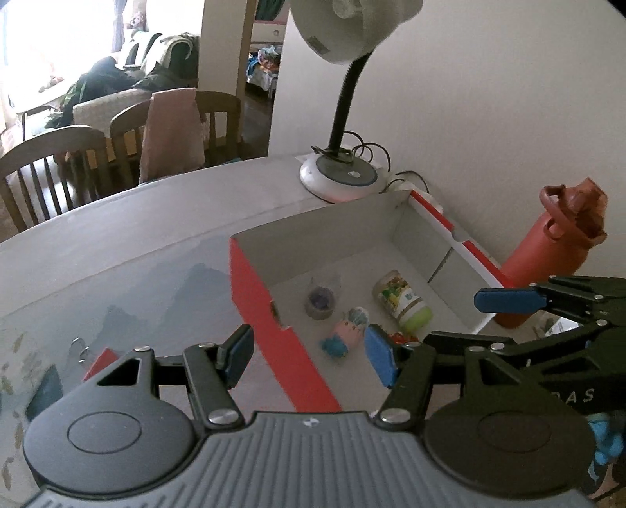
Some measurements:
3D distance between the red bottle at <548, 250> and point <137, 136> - 1007 mm
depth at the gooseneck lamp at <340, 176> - 516 mm
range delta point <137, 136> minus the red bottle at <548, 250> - 448 mm
